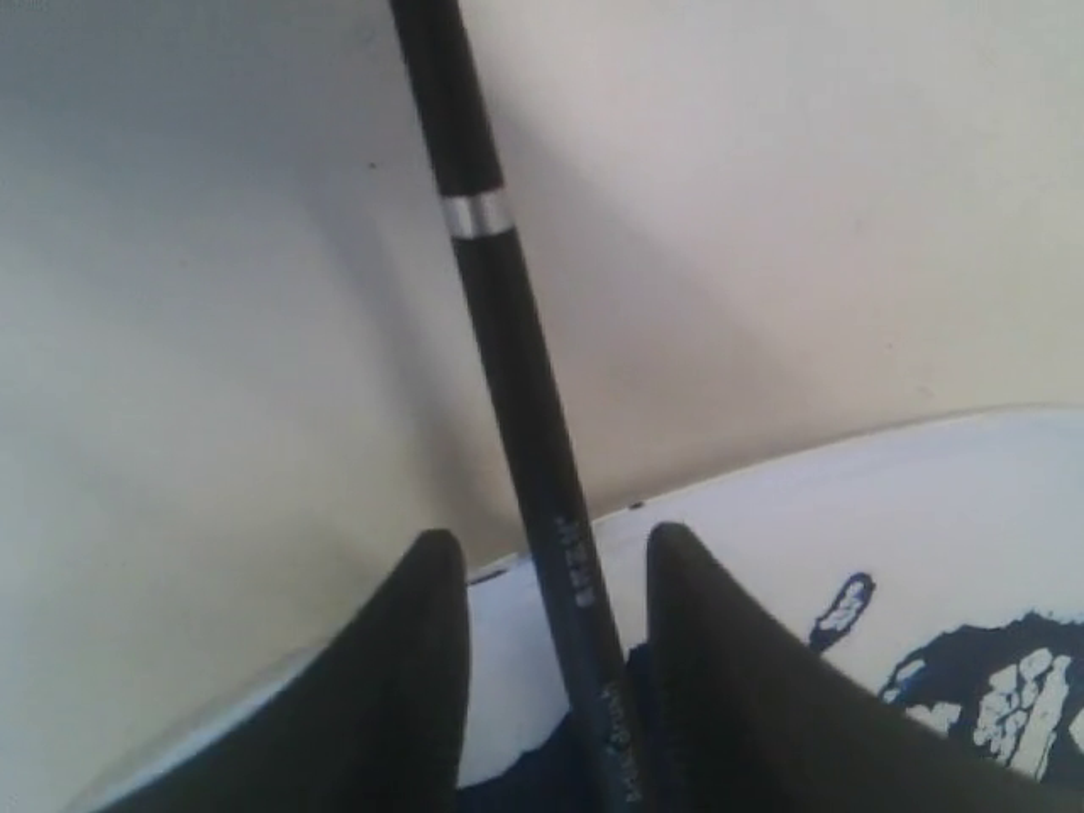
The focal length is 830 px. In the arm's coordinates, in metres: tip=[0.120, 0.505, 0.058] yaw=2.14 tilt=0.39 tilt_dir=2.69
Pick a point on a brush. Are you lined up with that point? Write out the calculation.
Brush: pixel (508, 322)
Where the gripper would land: (481, 521)
Gap right in the picture ≈ -0.004 m
Gap up in the picture ≈ 0.040 m
Picture right, in the arm's axes = (cos(yaw), sin(yaw)) = (cos(2.14), sin(2.14)) = (-0.539, 0.842)
Picture up, in the arm's axes = (-sin(yaw), cos(yaw)) = (-0.842, -0.539)
Move = gap right × picture right + gap up × picture up = -0.004 × (-0.539, 0.842) + 0.040 × (-0.842, -0.539) = (-0.032, -0.025) m
Goal = tip + move = (0.120, 0.505) + (-0.032, -0.025) = (0.088, 0.480) m
Distance to move = √((-0.032)² + (-0.025)²) = 0.041 m
Lined up (within 0.02 m)? 0.041 ≥ 0.02, so no
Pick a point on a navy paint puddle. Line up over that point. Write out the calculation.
Navy paint puddle: pixel (1000, 678)
Where the gripper would land: (481, 521)
Gap right in the picture ≈ 0.125 m
Gap up in the picture ≈ -0.046 m
Picture right, in the arm's axes = (cos(yaw), sin(yaw)) = (cos(2.14), sin(2.14)) = (-0.539, 0.842)
Picture up, in the arm's axes = (-sin(yaw), cos(yaw)) = (-0.842, -0.539)
Move = gap right × picture right + gap up × picture up = 0.125 × (-0.539, 0.842) + (-0.046) × (-0.842, -0.539) = (-0.029, 0.130) m
Goal = tip + move = (0.120, 0.505) + (-0.029, 0.130) = (0.091, 0.635) m
Distance to move = √((-0.029)² + 0.130²) = 0.133 m
Lined up before moving (within 0.02 m)? 0.133 ≥ 0.02, so no
